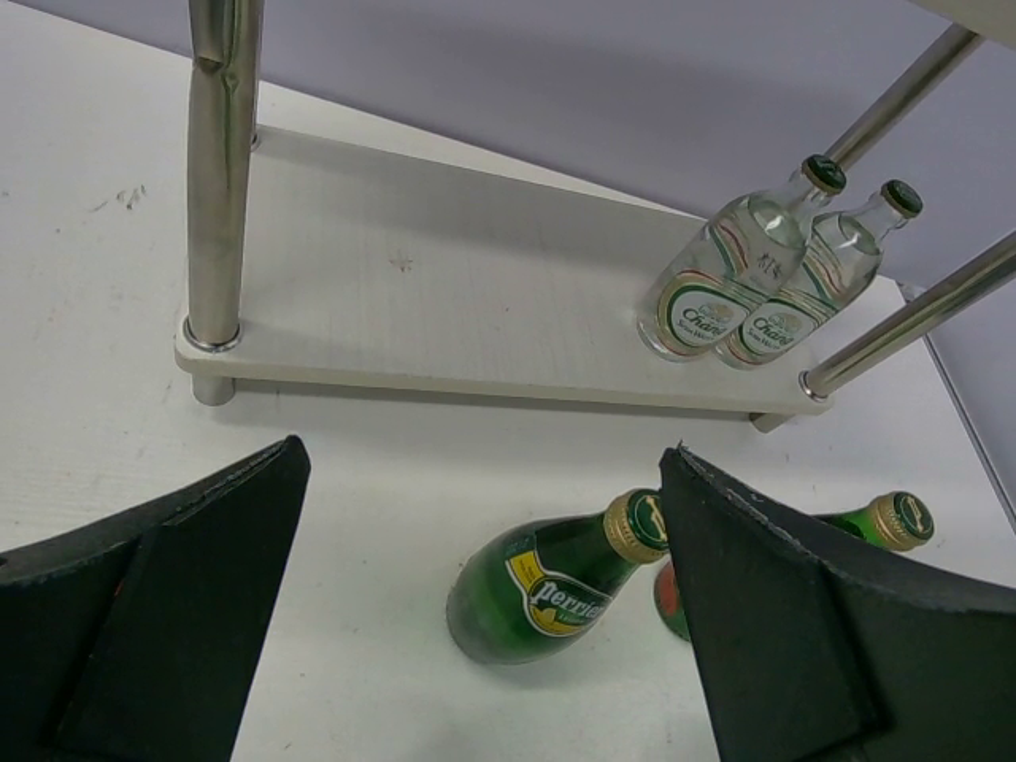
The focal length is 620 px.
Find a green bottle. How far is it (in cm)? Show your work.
Pixel: (537, 586)
Endpoints: (540, 521), (577, 637)
Size in the image = √((577 - 540)² + (637 - 521)²) = 122 px
Actual size ≈ 5.7 cm
Distance from the camera = focal length × actual size / size in the image = 620 × 5.7 / 122 = 29.0 cm
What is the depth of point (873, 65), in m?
0.563
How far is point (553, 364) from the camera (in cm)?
42.6
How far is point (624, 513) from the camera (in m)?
0.242
